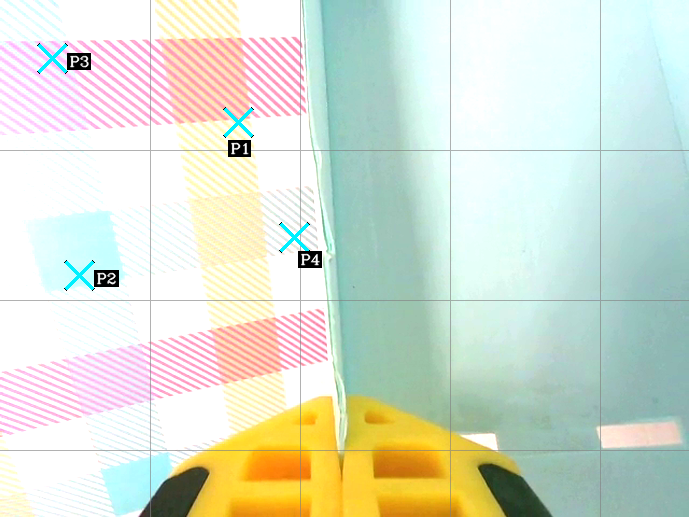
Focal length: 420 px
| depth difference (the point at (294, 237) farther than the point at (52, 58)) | 13 cm |
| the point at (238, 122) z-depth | 50 cm |
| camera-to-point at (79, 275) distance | 50 cm |
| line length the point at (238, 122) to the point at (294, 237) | 16 cm |
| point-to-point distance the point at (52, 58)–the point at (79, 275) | 23 cm |
